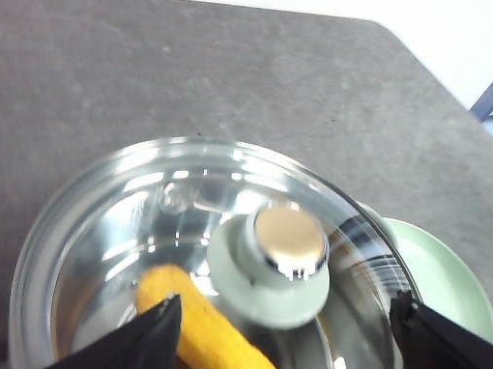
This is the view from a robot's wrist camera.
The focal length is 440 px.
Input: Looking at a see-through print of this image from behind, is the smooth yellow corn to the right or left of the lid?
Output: right
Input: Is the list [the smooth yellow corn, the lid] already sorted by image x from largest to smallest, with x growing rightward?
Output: no
